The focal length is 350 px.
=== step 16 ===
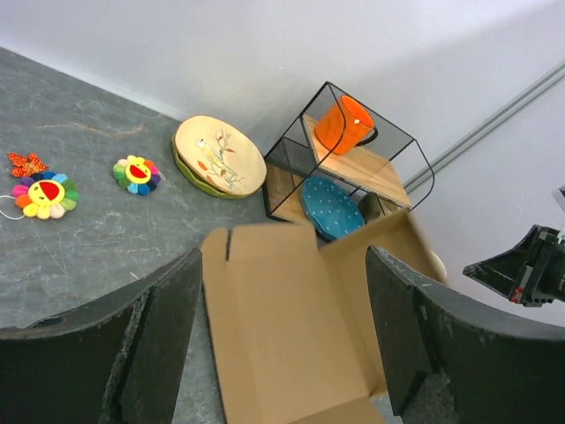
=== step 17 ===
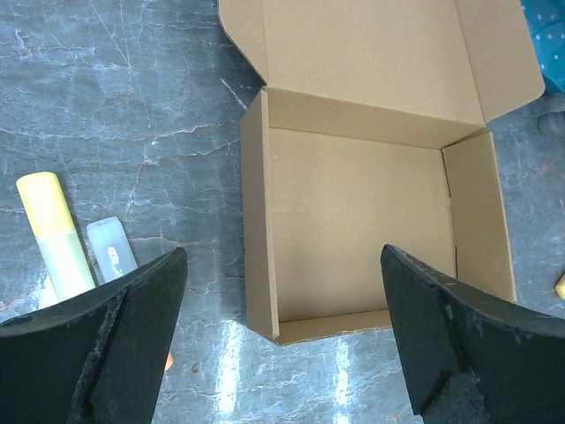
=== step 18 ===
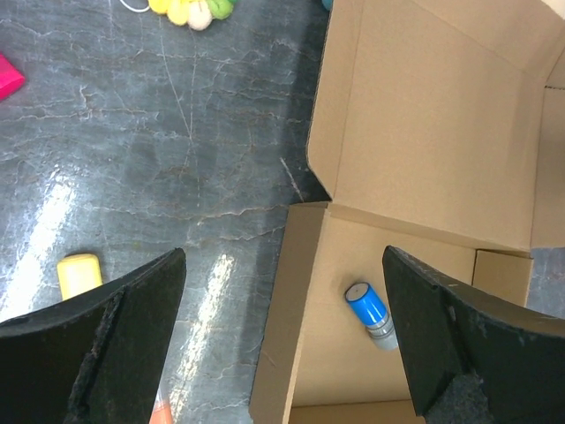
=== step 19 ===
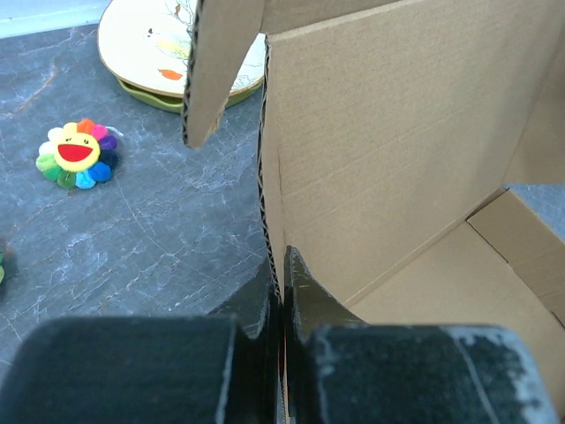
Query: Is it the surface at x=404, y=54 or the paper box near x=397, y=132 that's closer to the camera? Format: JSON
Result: {"answer": "surface at x=404, y=54"}
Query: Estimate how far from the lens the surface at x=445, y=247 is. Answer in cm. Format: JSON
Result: {"answer_cm": 35.2}
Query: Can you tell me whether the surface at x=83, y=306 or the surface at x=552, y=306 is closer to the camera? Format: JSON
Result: {"answer": "surface at x=83, y=306"}
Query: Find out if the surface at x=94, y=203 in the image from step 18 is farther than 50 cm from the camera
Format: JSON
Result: {"answer": false}
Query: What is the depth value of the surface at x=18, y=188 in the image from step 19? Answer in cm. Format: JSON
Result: {"answer_cm": 31.6}
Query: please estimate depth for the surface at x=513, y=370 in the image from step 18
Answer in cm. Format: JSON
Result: {"answer_cm": 6.4}
